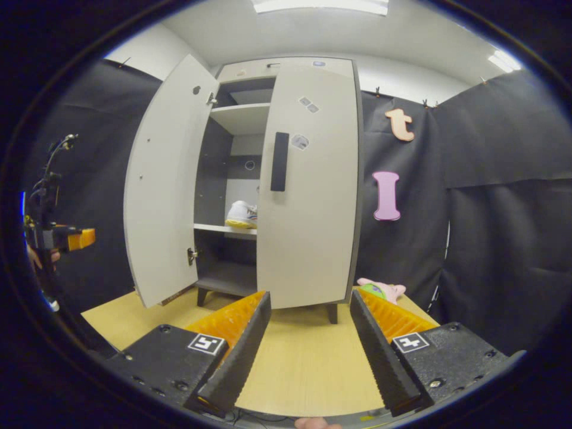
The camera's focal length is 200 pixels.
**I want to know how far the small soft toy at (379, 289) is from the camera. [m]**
Roughly 0.621m.

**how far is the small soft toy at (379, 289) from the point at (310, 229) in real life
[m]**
Roughly 0.441m.

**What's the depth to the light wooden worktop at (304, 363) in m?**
Roughly 0.320m.

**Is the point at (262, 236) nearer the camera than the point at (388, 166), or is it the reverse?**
The point at (262, 236).

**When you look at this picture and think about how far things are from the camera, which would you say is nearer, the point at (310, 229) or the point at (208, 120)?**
The point at (310, 229).

